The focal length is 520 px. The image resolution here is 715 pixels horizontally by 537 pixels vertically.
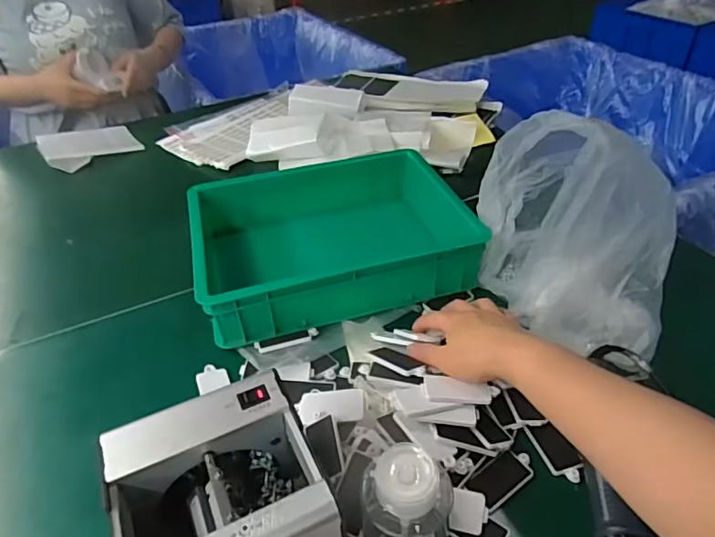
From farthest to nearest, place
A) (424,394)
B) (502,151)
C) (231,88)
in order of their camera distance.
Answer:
(231,88), (502,151), (424,394)

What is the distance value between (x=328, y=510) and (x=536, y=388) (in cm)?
20.0

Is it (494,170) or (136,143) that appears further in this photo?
(136,143)

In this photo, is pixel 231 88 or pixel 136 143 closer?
pixel 136 143

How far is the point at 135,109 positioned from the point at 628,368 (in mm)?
1109

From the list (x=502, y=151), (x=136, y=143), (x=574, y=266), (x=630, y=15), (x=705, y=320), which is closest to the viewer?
(x=574, y=266)

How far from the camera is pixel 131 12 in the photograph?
3.853 ft

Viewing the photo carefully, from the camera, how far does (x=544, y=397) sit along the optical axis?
16.11 inches

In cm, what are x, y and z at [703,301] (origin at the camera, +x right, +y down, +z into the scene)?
(49.2, 4.7, 73.6)

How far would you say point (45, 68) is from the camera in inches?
42.07

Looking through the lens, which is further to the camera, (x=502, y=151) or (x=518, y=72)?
(x=518, y=72)

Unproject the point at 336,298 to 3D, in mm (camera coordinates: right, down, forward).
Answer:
(-24, 35, 603)

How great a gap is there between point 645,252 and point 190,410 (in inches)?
18.60

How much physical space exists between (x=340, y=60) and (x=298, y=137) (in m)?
0.760

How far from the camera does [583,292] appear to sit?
22.44 inches

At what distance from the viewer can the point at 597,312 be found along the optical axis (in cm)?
55.9

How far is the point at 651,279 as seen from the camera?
0.554 m

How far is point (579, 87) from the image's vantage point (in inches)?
52.51

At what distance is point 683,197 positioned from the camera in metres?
0.766

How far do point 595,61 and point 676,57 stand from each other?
98.0cm

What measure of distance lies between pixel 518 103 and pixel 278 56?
820 millimetres

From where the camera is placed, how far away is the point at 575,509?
439 mm

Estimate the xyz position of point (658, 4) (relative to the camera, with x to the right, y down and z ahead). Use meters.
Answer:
(1.273, -1.118, 2.194)
